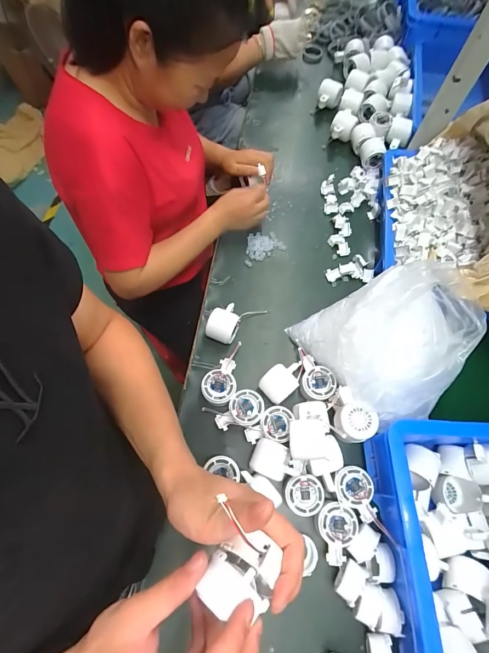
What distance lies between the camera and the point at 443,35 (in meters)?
0.94

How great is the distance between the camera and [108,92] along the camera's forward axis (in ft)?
1.75

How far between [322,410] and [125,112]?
0.60 metres

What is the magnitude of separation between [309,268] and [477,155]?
1.319 feet

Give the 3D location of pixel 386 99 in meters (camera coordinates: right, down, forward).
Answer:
(0.372, -0.596, 0.873)

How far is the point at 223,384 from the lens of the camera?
0.57 metres

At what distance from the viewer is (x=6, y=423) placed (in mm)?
205

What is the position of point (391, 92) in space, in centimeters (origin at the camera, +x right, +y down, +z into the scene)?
(39.0, -62.2, 88.6)

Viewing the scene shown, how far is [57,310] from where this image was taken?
0.26 meters

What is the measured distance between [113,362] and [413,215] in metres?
0.63

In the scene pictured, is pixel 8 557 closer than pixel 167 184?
Yes

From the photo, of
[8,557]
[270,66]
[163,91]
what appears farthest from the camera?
[270,66]

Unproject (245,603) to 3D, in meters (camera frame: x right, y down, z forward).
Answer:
(0.001, 0.186, 0.223)

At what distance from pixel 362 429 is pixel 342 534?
6.17 inches

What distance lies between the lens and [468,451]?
0.52m

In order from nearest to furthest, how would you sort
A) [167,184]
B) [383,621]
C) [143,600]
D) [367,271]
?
[143,600]
[383,621]
[167,184]
[367,271]

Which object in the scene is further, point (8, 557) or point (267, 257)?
point (267, 257)

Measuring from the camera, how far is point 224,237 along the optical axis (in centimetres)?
73.8

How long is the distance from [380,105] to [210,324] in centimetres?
76.3

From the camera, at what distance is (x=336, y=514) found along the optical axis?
0.50m

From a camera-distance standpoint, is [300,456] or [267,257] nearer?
[300,456]

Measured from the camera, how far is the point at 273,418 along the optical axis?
1.807 feet

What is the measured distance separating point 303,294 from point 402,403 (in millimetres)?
291
